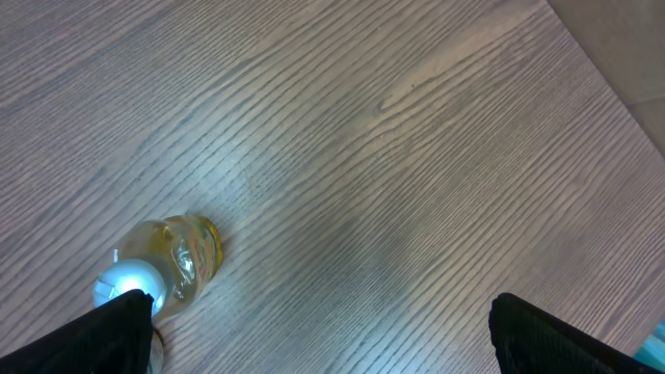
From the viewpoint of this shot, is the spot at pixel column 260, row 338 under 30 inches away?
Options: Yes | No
Yes
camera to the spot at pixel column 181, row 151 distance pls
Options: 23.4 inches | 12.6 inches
12.6 inches
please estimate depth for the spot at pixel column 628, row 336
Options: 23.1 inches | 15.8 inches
15.8 inches
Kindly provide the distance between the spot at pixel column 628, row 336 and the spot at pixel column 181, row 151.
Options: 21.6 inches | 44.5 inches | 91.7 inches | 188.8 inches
21.6 inches
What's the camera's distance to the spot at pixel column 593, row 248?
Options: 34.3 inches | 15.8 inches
15.8 inches
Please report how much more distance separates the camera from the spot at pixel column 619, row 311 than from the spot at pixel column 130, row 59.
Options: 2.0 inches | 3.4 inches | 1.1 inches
3.4 inches
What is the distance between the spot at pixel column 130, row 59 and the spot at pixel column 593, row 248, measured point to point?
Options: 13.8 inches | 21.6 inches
21.6 inches
